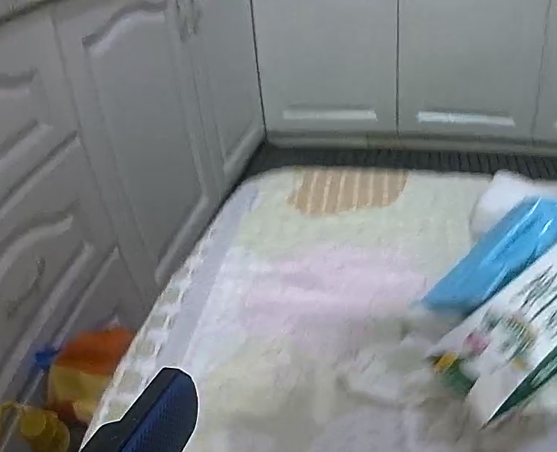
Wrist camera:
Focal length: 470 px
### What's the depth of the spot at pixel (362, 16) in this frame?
around 131.8 centimetres

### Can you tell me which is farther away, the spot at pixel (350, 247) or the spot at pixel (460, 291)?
the spot at pixel (350, 247)

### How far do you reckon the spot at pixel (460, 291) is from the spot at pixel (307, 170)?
around 24.2 centimetres

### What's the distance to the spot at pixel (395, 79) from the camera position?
around 141.0 centimetres

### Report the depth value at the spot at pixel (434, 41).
around 130.2 centimetres

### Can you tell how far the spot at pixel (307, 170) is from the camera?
around 46.1 centimetres

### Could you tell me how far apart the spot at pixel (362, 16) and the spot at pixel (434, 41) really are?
around 23.0 centimetres

